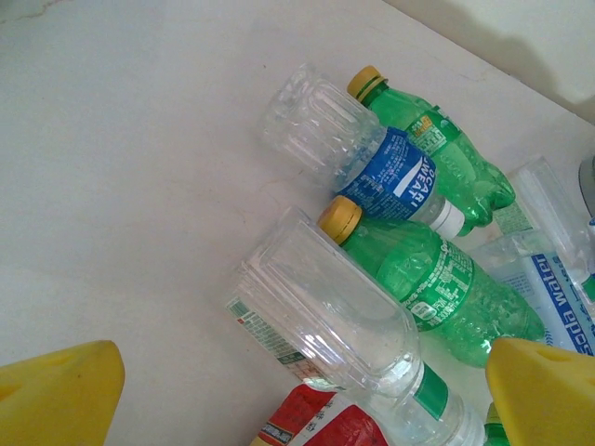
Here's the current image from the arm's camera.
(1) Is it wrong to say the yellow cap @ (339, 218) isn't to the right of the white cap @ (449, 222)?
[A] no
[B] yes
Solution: A
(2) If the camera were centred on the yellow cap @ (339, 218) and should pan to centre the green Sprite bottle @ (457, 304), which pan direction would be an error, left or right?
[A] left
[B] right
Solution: A
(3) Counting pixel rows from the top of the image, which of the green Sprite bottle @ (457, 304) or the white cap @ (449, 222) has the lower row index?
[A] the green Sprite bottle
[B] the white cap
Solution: B
